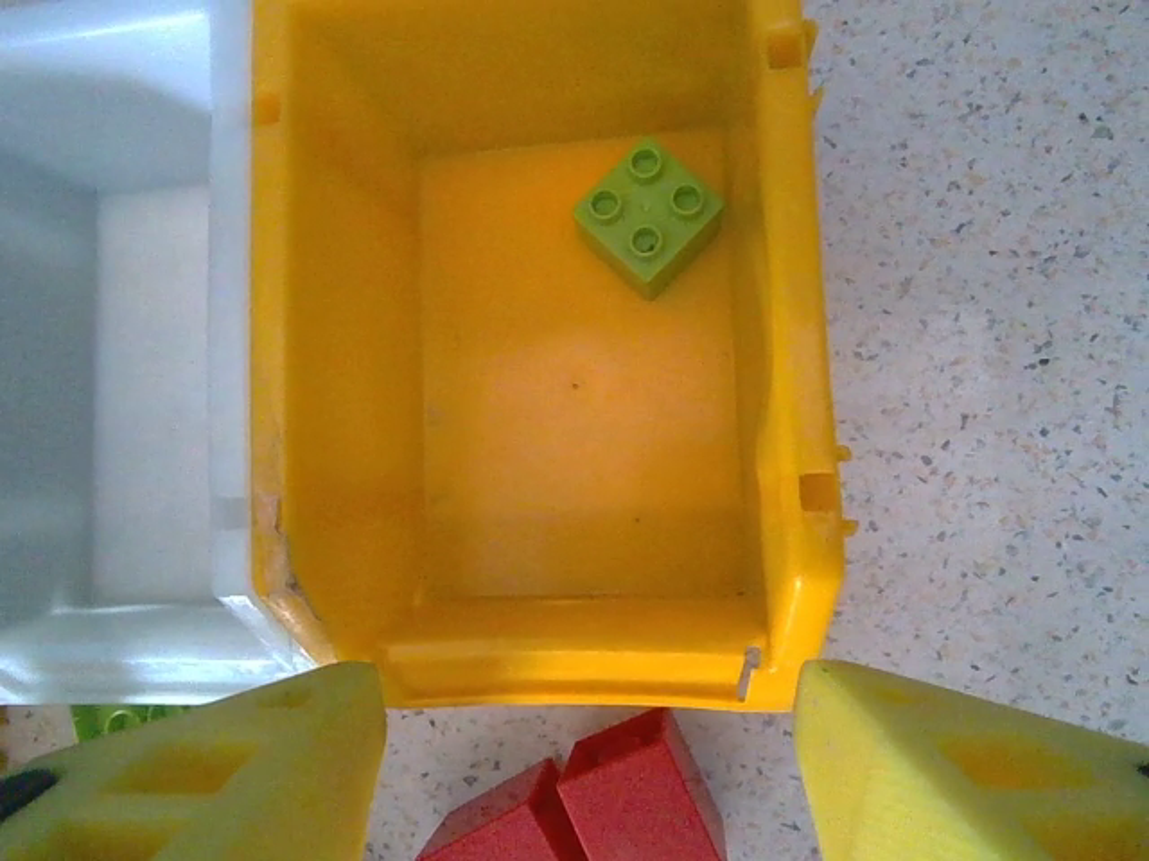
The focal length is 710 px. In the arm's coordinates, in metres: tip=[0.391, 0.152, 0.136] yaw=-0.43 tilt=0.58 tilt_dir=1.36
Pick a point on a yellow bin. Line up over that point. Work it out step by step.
Yellow bin: at (790, 359)
Spot straight below the gripper: (636, 608)
Offset right in the picture ≈ 0.034 m
Offset up in the picture ≈ 0.054 m
Picture right, in the arm's axes = (cos(yaw), sin(yaw)) = (cos(-0.43), sin(-0.43)) = (0.909, -0.417)
Picture up, in the arm's axes = (-sin(yaw), cos(yaw)) = (0.417, 0.909)
Move = offset right × picture right + offset up × picture up = 0.034 × (0.909, -0.417) + 0.054 × (0.417, 0.909) = (0.053, 0.035) m
Goal = tip + move = (0.391, 0.152) + (0.053, 0.035) = (0.444, 0.187) m
Distance to move = √(0.053² + 0.035²) = 0.064 m
Lined up before moving (within 0.02 m)? 0.064 ≥ 0.02, so no
